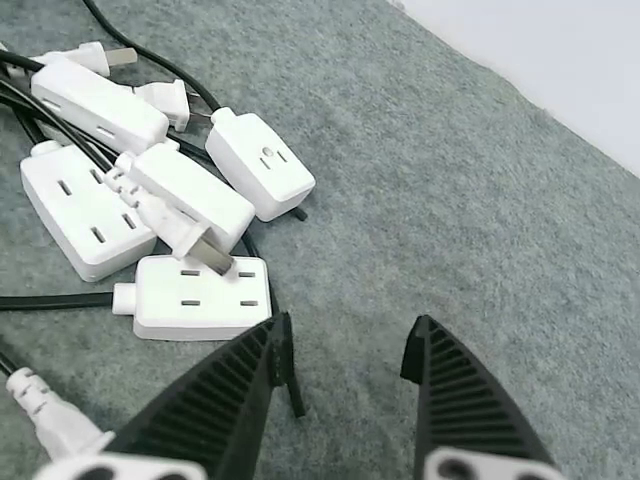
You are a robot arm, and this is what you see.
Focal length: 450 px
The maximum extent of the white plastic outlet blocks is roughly 55 mm.
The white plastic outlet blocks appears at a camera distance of 162 mm.
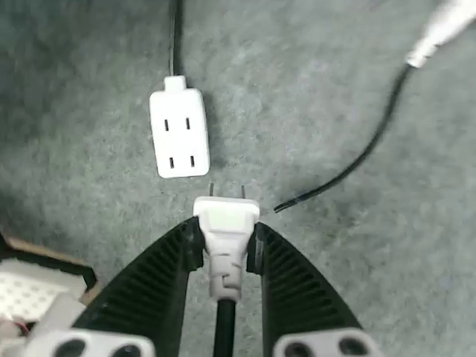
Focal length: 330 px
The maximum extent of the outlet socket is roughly 57 mm.
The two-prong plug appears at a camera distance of 126 mm.
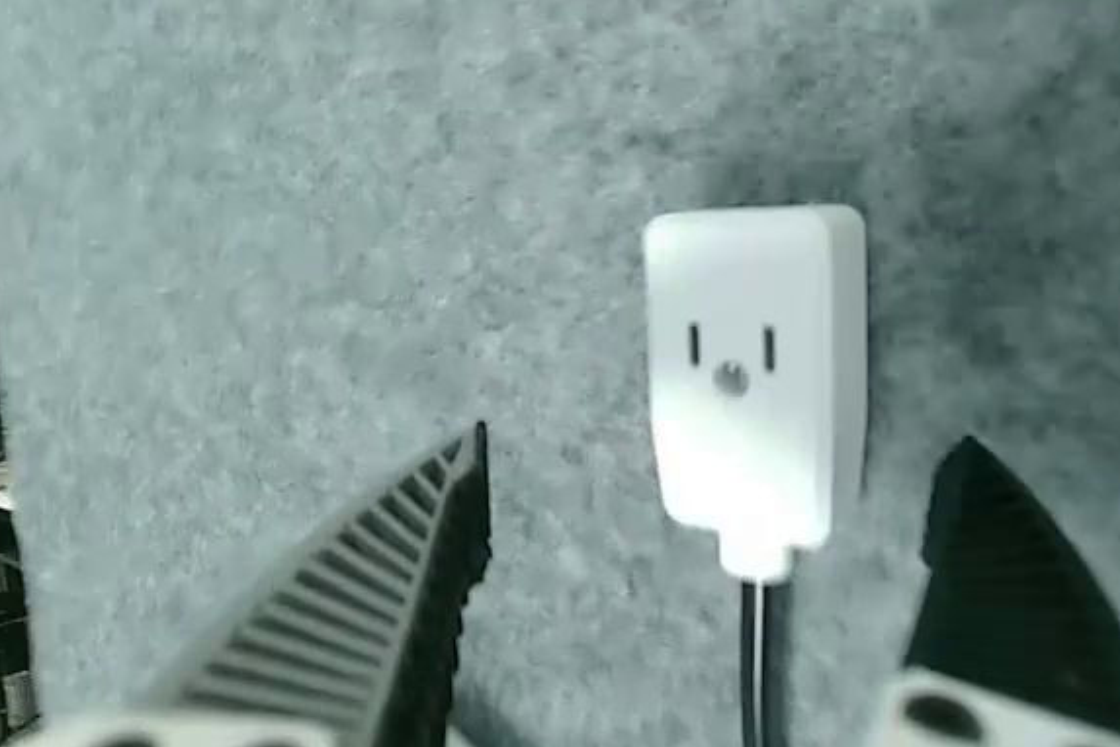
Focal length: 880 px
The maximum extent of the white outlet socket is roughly 60 mm.
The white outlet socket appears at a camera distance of 137 mm.
